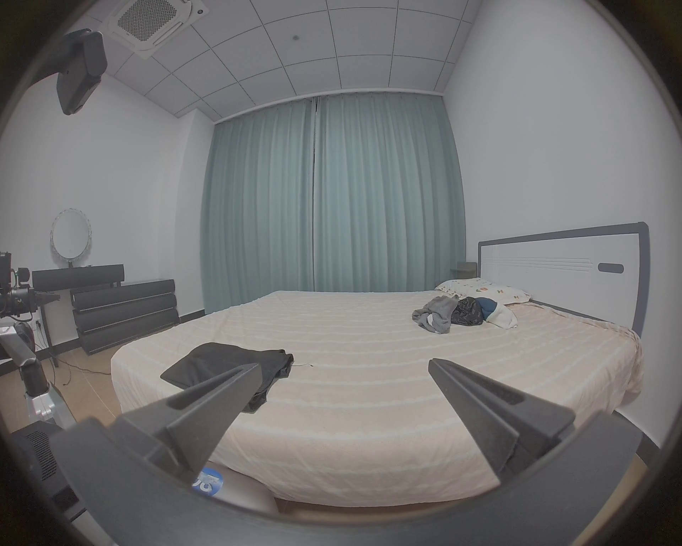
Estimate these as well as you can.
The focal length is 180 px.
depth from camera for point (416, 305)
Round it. 109 cm
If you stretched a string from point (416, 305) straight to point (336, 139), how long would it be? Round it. 194 cm
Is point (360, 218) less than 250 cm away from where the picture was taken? Yep
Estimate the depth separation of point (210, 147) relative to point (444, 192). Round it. 31 cm
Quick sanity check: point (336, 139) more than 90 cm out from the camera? Yep
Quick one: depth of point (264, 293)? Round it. 203 cm
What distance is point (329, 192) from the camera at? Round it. 187 cm
